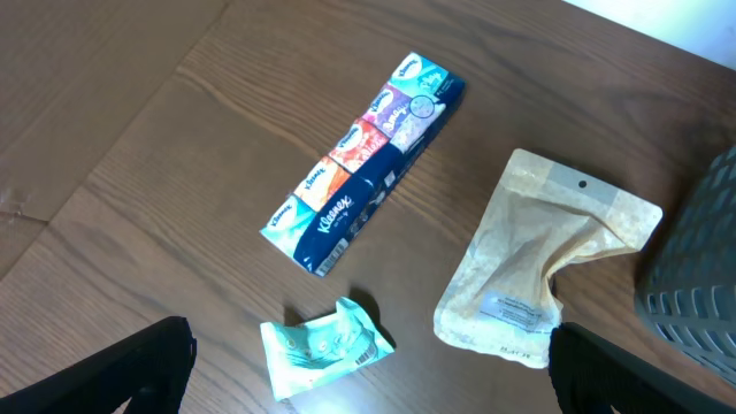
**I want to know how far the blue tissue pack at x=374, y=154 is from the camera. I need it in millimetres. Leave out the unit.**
391

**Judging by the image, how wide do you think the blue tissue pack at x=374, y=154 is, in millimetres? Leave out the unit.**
78

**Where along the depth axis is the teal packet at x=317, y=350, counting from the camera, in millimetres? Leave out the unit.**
379

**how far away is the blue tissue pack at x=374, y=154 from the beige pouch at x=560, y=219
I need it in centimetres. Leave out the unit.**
20.1

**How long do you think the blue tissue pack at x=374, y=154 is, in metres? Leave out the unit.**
0.265

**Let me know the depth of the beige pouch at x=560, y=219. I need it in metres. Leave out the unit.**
0.377

